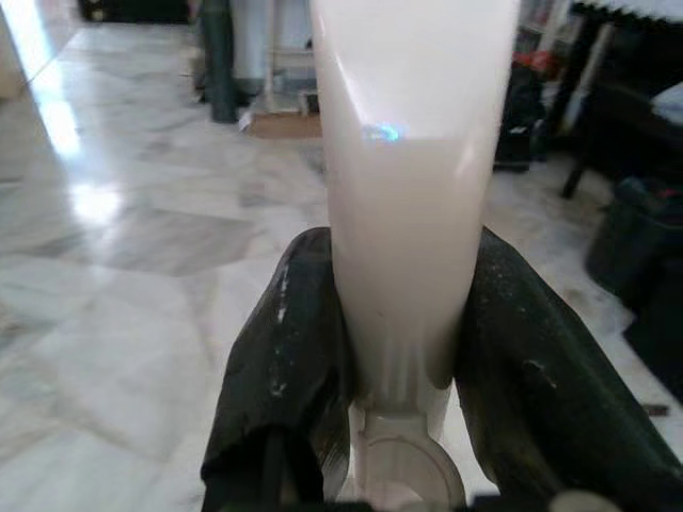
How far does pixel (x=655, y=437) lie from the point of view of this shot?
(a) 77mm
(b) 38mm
a
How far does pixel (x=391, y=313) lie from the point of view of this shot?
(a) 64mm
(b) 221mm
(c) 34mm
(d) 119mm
a
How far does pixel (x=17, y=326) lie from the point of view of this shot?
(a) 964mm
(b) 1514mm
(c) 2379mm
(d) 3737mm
a
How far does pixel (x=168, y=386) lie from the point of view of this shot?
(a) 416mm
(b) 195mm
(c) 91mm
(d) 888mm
d
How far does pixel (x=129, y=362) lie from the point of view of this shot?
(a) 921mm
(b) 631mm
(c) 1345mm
a
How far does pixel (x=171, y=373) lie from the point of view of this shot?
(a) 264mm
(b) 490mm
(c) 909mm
c
